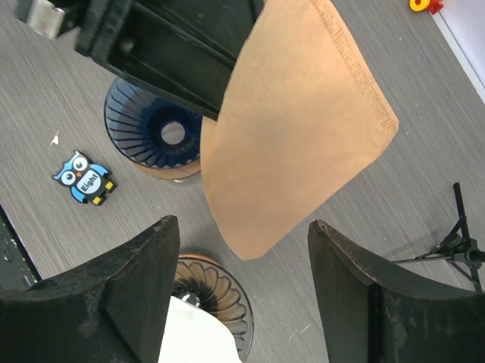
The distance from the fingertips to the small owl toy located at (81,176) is 13.9 inches.
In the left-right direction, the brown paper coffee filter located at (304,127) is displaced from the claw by 1.1 inches right.
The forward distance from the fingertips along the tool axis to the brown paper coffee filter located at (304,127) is 1.4 inches.
